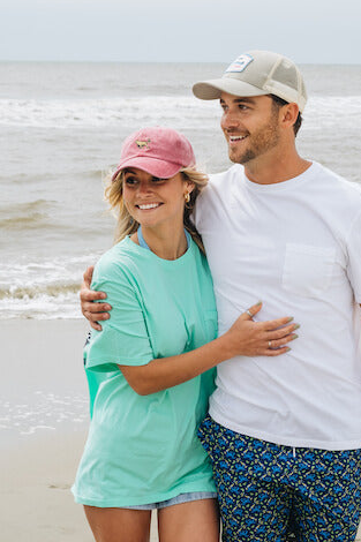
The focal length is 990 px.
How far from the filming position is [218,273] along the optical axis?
301cm

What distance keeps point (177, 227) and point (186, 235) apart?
0.29ft

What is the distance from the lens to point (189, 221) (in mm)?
3181

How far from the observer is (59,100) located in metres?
38.3

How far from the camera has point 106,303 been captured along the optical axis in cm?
285

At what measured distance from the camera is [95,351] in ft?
9.42

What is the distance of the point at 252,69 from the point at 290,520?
53.8 inches

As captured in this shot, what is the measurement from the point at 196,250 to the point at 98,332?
1.39ft

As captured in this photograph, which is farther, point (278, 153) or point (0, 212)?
point (0, 212)

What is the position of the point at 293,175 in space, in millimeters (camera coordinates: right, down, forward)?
(339, -284, 2992)

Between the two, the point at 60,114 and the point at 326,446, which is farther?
the point at 60,114

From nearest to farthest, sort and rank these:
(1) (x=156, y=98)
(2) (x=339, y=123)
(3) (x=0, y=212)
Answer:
(3) (x=0, y=212), (2) (x=339, y=123), (1) (x=156, y=98)

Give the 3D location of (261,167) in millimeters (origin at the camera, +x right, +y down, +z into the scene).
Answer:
(243, -310, 3004)

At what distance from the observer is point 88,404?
21.6ft

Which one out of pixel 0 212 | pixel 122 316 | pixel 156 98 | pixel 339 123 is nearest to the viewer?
pixel 122 316

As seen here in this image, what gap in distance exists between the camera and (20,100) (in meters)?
36.8

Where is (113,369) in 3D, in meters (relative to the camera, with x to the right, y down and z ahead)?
(-0.20, 0.30, 2.96)

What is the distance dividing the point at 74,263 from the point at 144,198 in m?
8.83

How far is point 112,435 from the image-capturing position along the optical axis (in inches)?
114

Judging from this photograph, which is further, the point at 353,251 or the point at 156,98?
the point at 156,98

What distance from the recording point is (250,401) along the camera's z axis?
2.88m

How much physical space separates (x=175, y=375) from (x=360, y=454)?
0.62 metres

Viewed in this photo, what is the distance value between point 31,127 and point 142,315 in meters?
24.9
